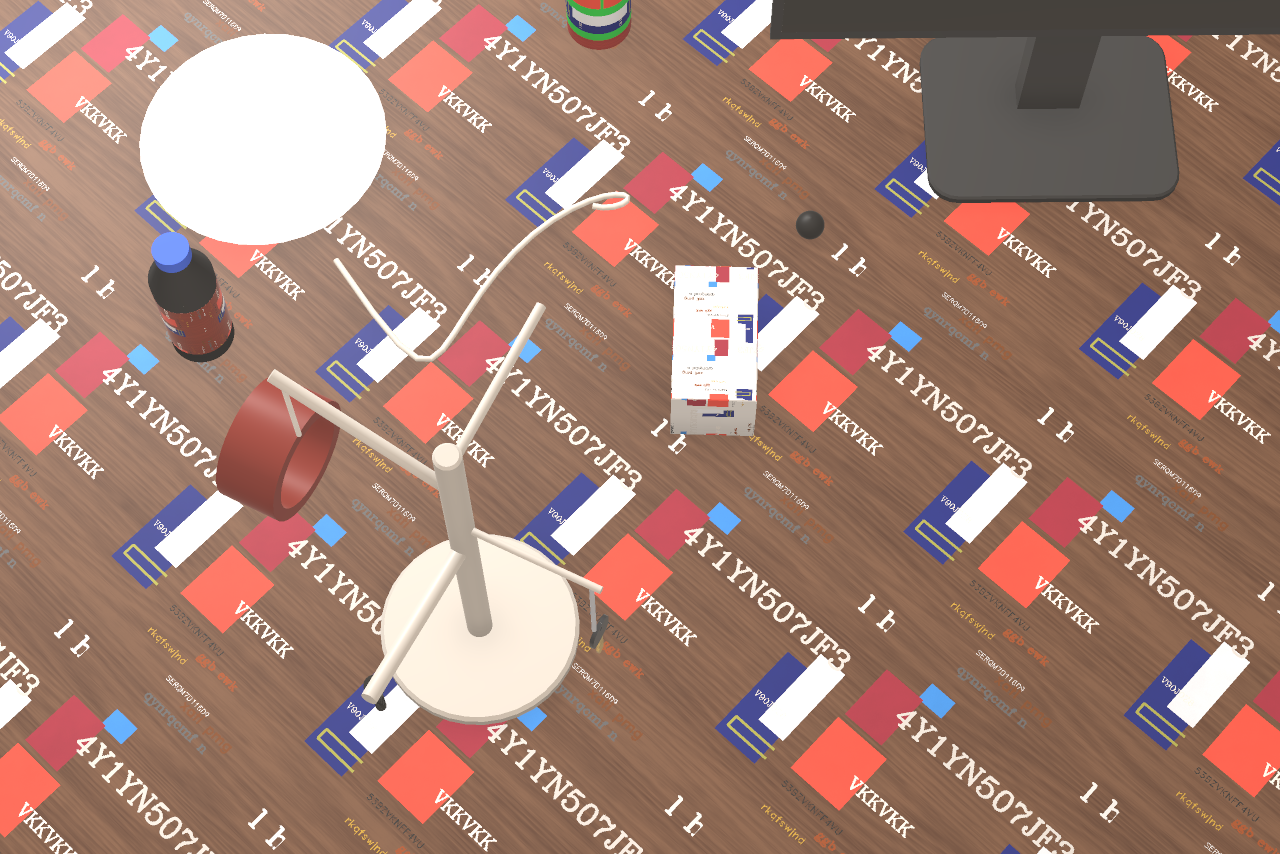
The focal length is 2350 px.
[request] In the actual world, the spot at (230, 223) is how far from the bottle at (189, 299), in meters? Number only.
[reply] 0.16
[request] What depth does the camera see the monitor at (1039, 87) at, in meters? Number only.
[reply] 2.05
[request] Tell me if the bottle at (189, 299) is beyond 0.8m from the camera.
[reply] yes
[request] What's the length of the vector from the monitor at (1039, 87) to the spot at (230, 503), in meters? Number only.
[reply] 0.78
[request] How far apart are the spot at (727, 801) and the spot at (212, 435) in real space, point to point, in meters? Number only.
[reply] 0.53
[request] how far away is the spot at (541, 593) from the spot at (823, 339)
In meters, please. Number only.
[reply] 0.33
